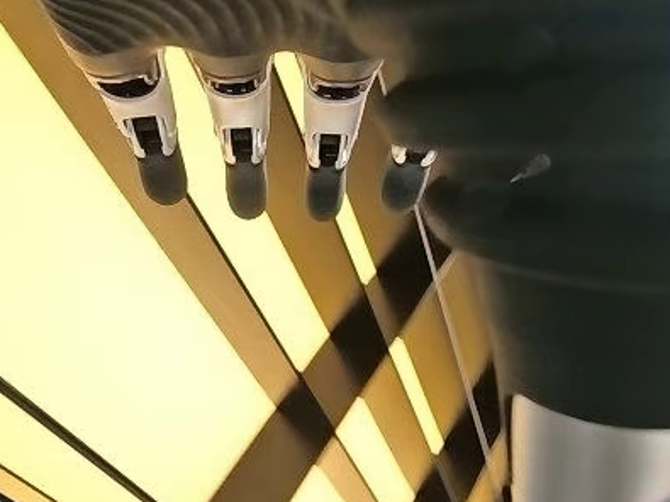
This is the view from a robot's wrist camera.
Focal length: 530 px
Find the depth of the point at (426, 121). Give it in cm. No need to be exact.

around 7 cm

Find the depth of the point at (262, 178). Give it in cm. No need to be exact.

around 18 cm

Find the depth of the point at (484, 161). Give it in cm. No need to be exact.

around 7 cm

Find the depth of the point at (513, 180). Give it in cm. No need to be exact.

around 7 cm

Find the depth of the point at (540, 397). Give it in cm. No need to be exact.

around 9 cm

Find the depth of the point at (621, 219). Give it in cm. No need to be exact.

around 6 cm

